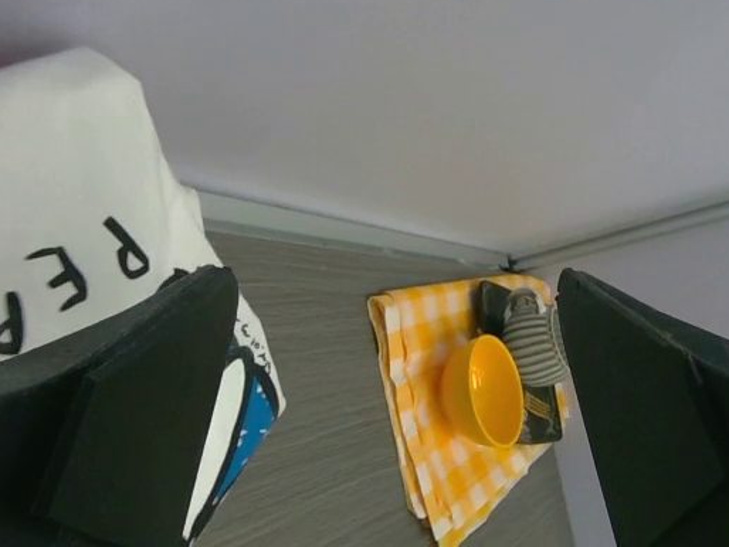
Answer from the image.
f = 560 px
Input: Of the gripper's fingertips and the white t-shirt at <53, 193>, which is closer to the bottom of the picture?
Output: the gripper's fingertips
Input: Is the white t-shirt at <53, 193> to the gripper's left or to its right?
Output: left
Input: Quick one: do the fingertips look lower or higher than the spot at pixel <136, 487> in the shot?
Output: higher
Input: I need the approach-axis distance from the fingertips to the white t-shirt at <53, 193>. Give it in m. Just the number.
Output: 0.055
